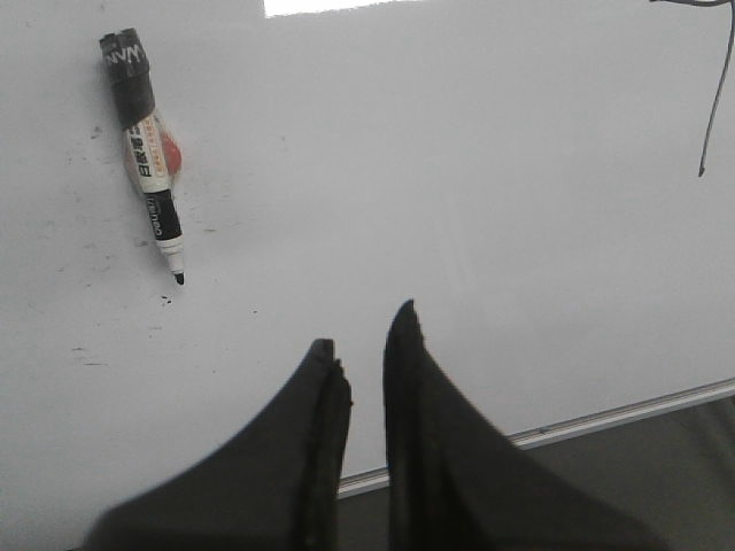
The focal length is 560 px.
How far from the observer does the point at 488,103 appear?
35.2 cm

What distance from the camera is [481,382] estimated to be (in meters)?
0.428

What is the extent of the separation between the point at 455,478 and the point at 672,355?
456mm

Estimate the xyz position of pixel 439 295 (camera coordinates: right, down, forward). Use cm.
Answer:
(5.0, 3.2, 39.4)

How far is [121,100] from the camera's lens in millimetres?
285

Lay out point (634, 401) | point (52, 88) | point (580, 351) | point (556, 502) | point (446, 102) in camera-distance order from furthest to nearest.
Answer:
point (634, 401)
point (580, 351)
point (446, 102)
point (52, 88)
point (556, 502)

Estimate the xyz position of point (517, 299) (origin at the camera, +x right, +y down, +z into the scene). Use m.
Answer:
(0.108, 0.036, 0.408)

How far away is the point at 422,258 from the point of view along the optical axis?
1.250ft

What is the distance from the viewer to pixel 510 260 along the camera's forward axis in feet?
1.297

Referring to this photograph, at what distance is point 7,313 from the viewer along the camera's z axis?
13.19 inches

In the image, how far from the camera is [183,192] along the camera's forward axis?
0.333m

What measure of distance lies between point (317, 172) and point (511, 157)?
0.128m

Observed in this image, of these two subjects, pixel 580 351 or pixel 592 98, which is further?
pixel 580 351

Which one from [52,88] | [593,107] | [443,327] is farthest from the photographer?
[443,327]

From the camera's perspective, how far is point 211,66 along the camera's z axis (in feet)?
1.020

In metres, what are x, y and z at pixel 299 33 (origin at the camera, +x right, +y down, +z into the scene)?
(-0.038, -0.120, 0.314)

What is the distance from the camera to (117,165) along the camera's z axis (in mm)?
320

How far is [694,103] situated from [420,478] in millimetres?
390

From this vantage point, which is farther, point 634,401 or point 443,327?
point 634,401

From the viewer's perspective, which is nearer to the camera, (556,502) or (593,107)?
(556,502)

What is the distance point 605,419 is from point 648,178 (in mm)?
199

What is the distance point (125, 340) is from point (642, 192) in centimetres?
36.1

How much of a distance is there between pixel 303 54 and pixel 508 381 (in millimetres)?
280
